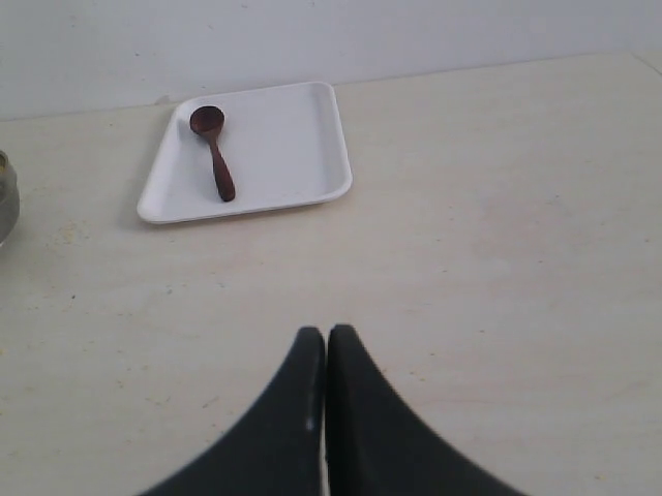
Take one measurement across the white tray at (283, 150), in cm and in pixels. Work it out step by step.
Physical size ≈ 19.7 cm
Opposite edges: (153, 164), (344, 139)
Size in pixels = √((344 - 153)² + (164 - 139)²) = 193 px
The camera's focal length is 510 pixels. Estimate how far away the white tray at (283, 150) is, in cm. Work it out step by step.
Depth = focal length × physical size / size in pixels = 510 × 19.7 / 193 = 52.1 cm
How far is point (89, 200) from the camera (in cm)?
50.0
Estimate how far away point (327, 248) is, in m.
0.406
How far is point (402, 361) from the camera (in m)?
0.315
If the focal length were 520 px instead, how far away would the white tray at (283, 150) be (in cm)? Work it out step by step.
Depth = focal length × physical size / size in pixels = 520 × 19.7 / 193 = 53.1 cm
